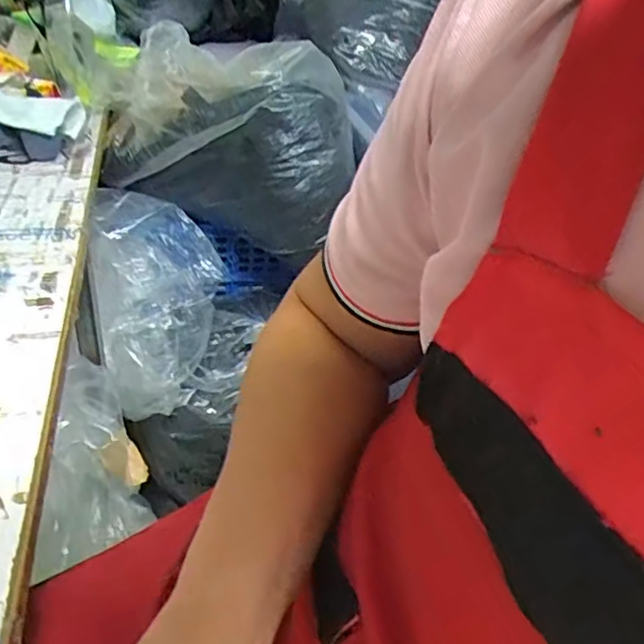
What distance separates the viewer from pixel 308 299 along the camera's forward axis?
0.378 m

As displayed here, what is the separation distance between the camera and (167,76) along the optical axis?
0.881 m

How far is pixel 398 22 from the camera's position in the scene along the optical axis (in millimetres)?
1256

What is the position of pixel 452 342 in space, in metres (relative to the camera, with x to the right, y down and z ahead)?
(0.045, 0.007, 0.213)

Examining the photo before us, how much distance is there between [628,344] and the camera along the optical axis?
169 mm

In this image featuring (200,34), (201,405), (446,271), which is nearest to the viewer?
(446,271)

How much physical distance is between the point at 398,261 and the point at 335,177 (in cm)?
73.8

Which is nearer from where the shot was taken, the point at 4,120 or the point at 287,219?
the point at 4,120

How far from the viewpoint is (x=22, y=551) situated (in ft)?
1.119

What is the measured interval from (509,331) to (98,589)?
0.341 m

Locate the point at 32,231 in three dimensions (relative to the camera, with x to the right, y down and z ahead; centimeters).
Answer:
(-29.9, -9.3, 63.0)

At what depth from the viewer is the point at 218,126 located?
2.860ft

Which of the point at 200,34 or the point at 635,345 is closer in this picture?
the point at 635,345

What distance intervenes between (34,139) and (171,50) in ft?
0.791

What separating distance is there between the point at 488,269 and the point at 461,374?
1.54 inches

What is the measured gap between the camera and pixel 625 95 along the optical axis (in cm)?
18.1

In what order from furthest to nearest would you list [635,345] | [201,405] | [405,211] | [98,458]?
1. [201,405]
2. [98,458]
3. [405,211]
4. [635,345]

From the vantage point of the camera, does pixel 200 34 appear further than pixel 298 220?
Yes

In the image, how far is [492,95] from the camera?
20.2 cm

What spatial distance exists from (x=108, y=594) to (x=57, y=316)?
23.2cm

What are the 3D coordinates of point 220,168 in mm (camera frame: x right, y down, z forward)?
(-149, -225, 897)

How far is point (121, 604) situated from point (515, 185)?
358 mm

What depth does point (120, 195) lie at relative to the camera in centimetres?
93.2
